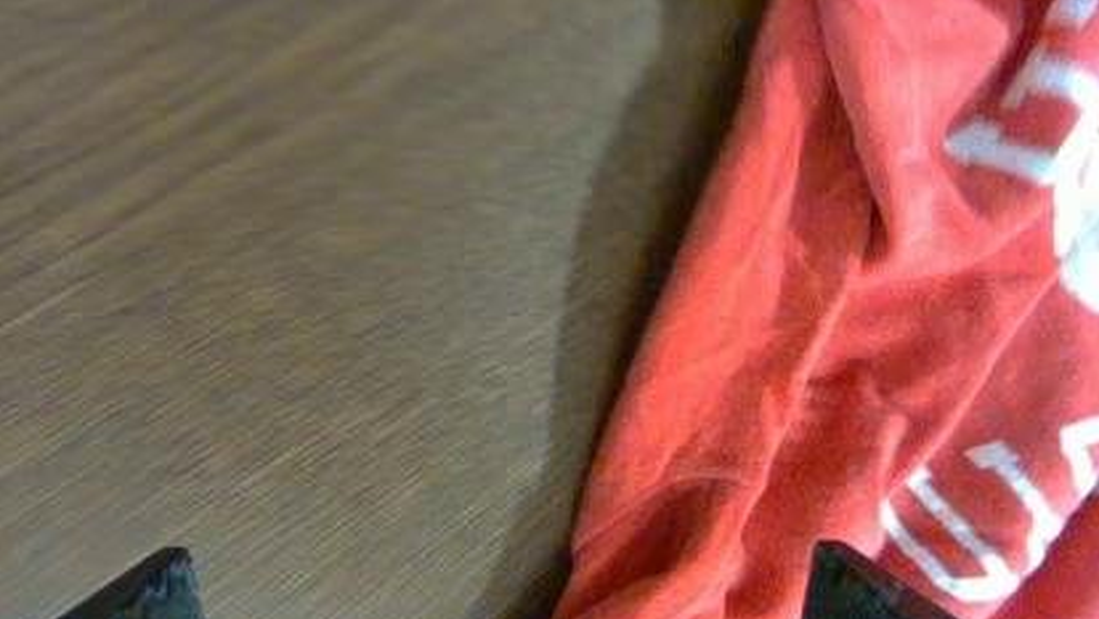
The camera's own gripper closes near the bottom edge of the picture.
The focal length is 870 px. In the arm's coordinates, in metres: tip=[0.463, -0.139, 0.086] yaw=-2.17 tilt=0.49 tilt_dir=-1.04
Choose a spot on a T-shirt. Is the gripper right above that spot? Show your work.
T-shirt: pixel (994, 367)
Where the gripper would land: (406, 429)
Gap right in the picture ≈ 0.148 m
Gap up in the picture ≈ 0.012 m
Picture right, in the arm's axes = (cos(yaw), sin(yaw)) = (cos(-2.17), sin(-2.17)) = (-0.564, -0.826)
Picture up, in the arm's axes = (-sin(yaw), cos(yaw)) = (0.826, -0.564)
Move = gap right * picture right + gap up * picture up = 0.148 * (-0.564, -0.826) + 0.012 * (0.826, -0.564) = (-0.074, -0.129) m
New position = tip + move = (0.463, -0.139) + (-0.074, -0.129) = (0.389, -0.268) m
Distance to move = sqrt((-0.074)^2 + (-0.129)^2) = 0.149 m
Lined up (within 0.02 m)? 0.149 >= 0.02, so no
